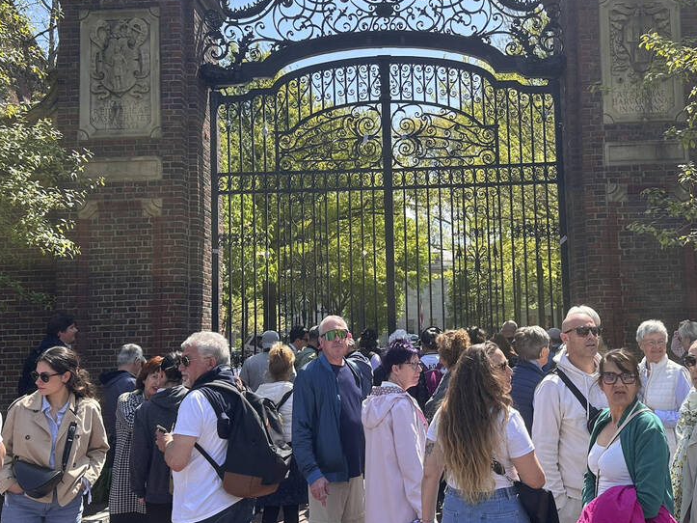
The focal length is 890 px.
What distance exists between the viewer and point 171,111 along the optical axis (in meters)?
11.0

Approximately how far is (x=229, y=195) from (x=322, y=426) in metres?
6.54

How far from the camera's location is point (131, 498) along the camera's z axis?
6468mm

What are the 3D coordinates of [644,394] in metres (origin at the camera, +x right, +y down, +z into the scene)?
(1.94, 0.87, 5.71)

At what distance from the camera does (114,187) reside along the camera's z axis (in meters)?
11.0

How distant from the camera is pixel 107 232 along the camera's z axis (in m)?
11.0

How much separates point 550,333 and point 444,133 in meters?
3.54

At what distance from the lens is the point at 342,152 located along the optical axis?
462 inches

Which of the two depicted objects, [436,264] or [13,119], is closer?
[13,119]

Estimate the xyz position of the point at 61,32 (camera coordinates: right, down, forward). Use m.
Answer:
(-3.57, -2.86, 11.39)

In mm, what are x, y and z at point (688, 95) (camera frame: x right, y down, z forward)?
(4006, -1960, 10180)

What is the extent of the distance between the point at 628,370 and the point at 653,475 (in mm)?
488

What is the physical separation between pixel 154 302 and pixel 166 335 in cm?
42

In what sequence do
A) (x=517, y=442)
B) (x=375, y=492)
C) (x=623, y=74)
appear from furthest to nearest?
(x=623, y=74)
(x=375, y=492)
(x=517, y=442)

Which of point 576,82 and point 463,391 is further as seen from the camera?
point 576,82

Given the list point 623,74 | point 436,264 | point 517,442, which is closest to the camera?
point 517,442

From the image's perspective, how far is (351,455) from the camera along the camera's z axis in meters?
5.57

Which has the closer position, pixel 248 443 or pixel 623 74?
pixel 248 443

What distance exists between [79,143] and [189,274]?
2067 millimetres

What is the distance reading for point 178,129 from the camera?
10999 mm

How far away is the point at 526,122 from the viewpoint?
17.9 m

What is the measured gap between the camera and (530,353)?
574 cm

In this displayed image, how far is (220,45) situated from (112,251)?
118 inches
